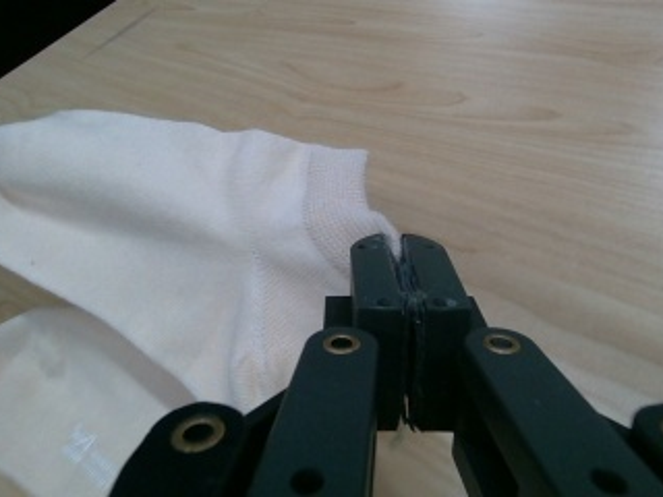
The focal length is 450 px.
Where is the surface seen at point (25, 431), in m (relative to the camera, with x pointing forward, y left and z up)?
(0.194, 0.127, -0.077)

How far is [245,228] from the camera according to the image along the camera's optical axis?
0.116 m

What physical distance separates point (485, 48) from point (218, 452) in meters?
0.280

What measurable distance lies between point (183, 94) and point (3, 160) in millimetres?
178

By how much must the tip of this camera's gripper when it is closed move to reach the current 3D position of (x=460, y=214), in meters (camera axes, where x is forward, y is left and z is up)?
(0.087, -0.043, 0.022)

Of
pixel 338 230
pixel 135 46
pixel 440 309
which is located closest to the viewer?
pixel 440 309

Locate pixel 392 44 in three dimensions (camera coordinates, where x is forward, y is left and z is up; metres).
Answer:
(0.296, -0.041, 0.136)

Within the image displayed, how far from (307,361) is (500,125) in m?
0.199

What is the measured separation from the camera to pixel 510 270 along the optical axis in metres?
0.176

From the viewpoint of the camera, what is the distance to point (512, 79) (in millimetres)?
244

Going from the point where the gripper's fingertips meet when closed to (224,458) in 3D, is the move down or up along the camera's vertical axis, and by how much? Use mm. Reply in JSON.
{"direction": "down", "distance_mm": 18}

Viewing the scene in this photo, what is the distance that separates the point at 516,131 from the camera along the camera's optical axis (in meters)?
0.220

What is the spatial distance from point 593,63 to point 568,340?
0.167 meters

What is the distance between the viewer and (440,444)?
146 mm

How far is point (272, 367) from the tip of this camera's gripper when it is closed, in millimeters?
38

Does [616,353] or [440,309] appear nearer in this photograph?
[440,309]

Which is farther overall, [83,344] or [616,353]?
[83,344]

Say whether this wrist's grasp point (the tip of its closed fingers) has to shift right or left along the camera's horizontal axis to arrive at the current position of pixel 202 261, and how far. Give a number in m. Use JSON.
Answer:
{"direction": "left", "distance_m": 0.052}

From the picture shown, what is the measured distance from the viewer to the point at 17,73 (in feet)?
1.419

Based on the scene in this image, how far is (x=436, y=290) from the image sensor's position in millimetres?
79

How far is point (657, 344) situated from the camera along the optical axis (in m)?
0.145

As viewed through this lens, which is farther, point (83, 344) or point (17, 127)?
point (83, 344)

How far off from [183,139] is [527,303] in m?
0.134

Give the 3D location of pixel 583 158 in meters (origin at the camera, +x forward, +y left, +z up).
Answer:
(0.199, -0.115, 0.041)

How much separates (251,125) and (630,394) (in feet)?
0.784

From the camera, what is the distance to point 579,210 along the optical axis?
18.4 centimetres

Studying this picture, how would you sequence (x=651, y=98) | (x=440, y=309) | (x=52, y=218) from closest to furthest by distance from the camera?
(x=440, y=309) → (x=52, y=218) → (x=651, y=98)
